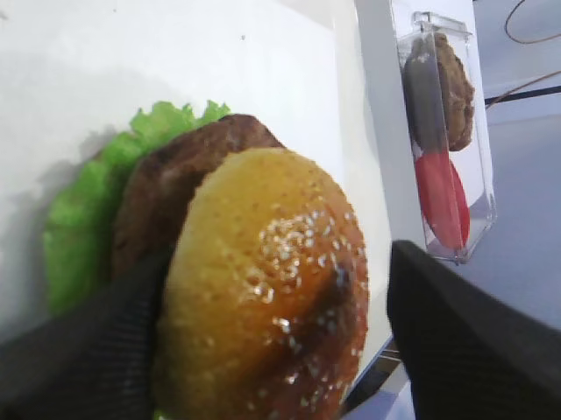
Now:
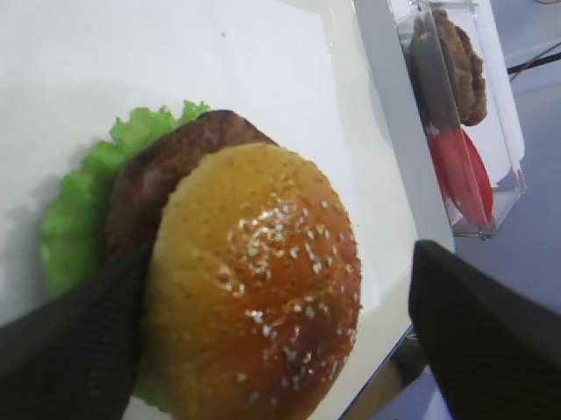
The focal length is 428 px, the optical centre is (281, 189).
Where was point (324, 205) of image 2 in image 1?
[346, 217]
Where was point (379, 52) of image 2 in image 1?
[378, 67]
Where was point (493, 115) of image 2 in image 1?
[475, 142]
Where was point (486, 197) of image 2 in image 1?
[464, 223]
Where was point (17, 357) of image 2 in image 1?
on the gripper
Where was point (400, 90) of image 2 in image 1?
[393, 108]
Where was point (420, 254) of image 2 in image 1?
on the gripper
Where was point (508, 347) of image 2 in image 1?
on the gripper
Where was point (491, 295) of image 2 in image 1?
on the gripper
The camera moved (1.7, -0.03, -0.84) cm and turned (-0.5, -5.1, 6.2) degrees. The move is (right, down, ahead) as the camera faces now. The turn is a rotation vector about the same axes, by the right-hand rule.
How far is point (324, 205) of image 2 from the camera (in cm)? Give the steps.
Same point in image 1: (346, 217)
Lens distortion: small
Without the rotation = (346, 217) rotated by (0.5, 5.1, -6.2) degrees = (388, 204)
Parallax in x = 388 - 324 = 64 px
Pixels from centre = 388 - 281 = 107 px
Depth = (focal length * move right - pixels from centre * move ahead) / parallax = (428 * 1.7 - 107 * (-0.84)) / 64 = (727.6 - (-89.88)) / 64 = 817.48 / 64 = 12.8 cm
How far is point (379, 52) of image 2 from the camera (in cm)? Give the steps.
Same point in image 1: (378, 67)
Lens distortion: small
Without the rotation = (378, 67) rotated by (0.5, 5.1, -6.2) degrees = (405, 48)
Parallax in x = 405 - 379 = 26 px
Pixels from centre = 405 - 281 = 124 px
Depth = (focal length * move right - pixels from centre * move ahead) / parallax = (428 * 1.7 - 124 * (-0.84)) / 26 = (727.6 - (-104.16)) / 26 = 831.76 / 26 = 32.0 cm
